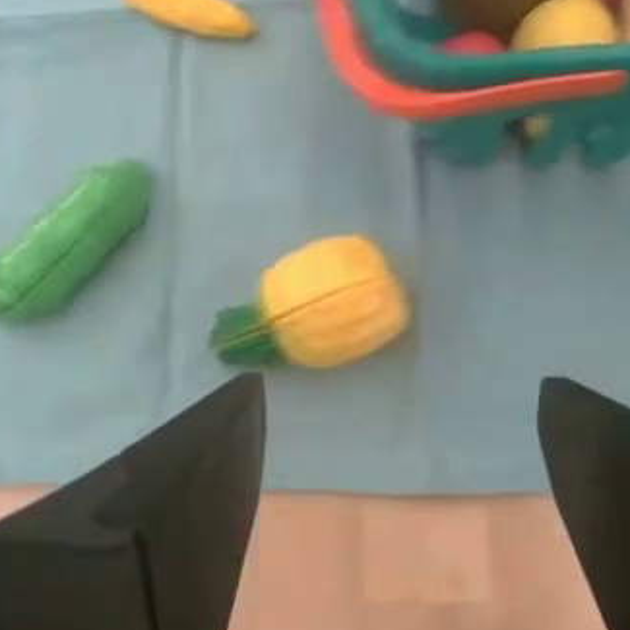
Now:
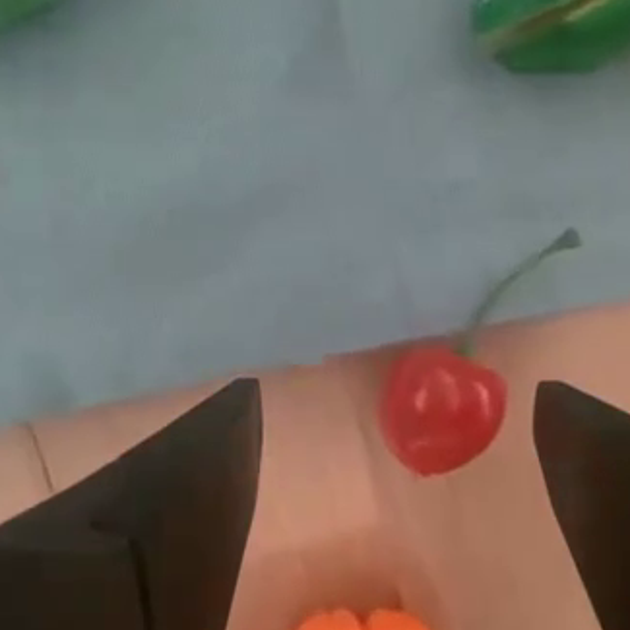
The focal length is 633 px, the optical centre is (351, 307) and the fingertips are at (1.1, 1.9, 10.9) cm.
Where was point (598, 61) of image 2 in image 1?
[256, 364]
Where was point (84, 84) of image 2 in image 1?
[60, 344]
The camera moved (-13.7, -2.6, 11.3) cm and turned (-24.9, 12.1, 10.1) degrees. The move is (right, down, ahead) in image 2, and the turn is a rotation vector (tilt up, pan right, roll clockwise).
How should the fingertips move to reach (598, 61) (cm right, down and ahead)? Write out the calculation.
Same point in image 1: (256, 364)
Lens distortion: small
With the camera's turn undone = (256, 364) rotated by (24.9, -12.1, -10.1) degrees = (89, 107)
Disparity in x = 89 − 598 = -509 px
Pixels from centre = 89 − 351 = -262 px
Depth = (focal length × move right − pixels from centre × move ahead) ÷ disparity = (633 × (-13.7) − (-262) × 11.3) ÷ (-509) = (-8672.1 − (-2960.6)) ÷ (-509) = -5711.5 ÷ (-509) = 11.2 cm
Right of the camera = (x − centre x) × depth ÷ focal length = (598 − 351) × 11.2 ÷ 633 = 4.4 cm
Down from the camera = (y − centre y) × depth ÷ focal length = (61 − 307) × 11.2 ÷ 633 = -4.4 cm
Offset = (right, down, depth) − fingertips = (4.4, -4.4, 11.2) − (1.1, 1.9, 10.9) = (3.3, -6.3, 0.3) cm
Between the fingers? no
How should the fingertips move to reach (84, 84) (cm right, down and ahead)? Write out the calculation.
Same point in image 1: (60, 344)
Lens distortion: small
With the camera's turn undone = (60, 344) rotated by (24.9, -12.1, -10.1) degrees = (-160, 120)
Disparity in x = -160 − 84 = -244 px
Pixels from centre = -160 − 351 = -511 px
Depth = (focal length × move right − pixels from centre × move ahead) ÷ disparity = (633 × (-13.7) − (-511) × 11.3) ÷ (-244) = (-8672.1 − (-5774.3)) ÷ (-244) = -2897.8 ÷ (-244) = 11.9 cm
Right of the camera = (x − centre x) × depth ÷ focal length = (84 − 351) × 11.9 ÷ 633 = -5.0 cm
Down from the camera = (y − centre y) × depth ÷ focal length = (84 − 307) × 11.9 ÷ 633 = -4.2 cm
Offset = (right, down, depth) − fingertips = (-5.0, -4.2, 11.9) − (1.1, 1.9, 10.9) = (-6.1, -6.1, 1.0) cm
Between the fingers? no
